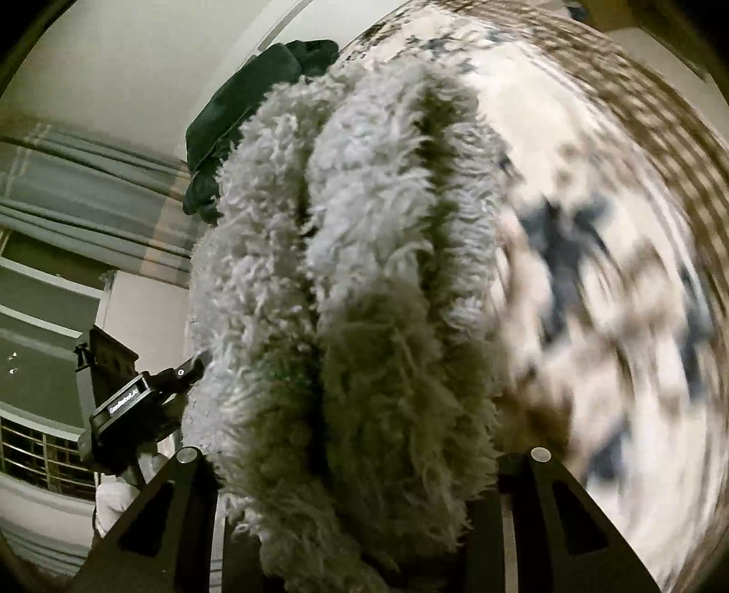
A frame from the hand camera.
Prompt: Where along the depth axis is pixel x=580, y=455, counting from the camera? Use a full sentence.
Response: Pixel x=580, y=455 appears at a camera distance of 4.4 in.

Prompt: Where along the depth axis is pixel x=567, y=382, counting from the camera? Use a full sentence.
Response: Pixel x=567, y=382 appears at a camera distance of 5.1 in.

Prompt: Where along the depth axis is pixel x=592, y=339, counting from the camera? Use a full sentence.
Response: Pixel x=592, y=339 appears at a camera distance of 4.8 in.

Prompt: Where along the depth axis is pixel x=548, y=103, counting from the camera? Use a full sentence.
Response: Pixel x=548, y=103 appears at a camera distance of 5.6 in.

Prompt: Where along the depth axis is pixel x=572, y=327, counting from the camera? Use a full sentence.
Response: Pixel x=572, y=327 appears at a camera distance of 5.2 in.

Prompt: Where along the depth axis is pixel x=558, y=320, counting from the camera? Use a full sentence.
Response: Pixel x=558, y=320 appears at a camera distance of 5.5 in.

